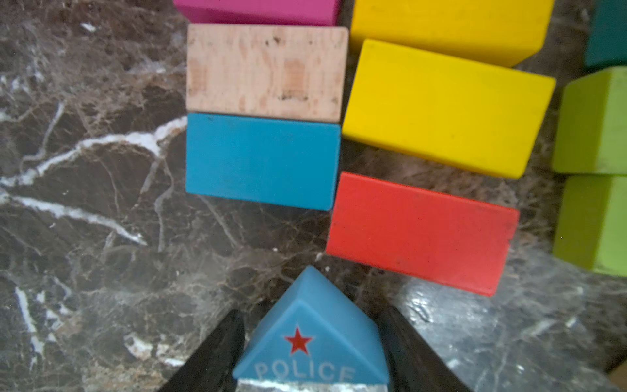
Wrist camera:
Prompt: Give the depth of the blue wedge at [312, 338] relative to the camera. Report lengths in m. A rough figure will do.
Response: 0.07 m

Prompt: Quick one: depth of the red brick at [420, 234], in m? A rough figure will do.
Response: 0.08 m

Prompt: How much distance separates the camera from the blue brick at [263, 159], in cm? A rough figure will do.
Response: 8 cm

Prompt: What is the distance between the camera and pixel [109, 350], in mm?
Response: 122 mm

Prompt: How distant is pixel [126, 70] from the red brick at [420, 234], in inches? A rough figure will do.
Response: 6 in

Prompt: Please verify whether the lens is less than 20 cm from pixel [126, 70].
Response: yes

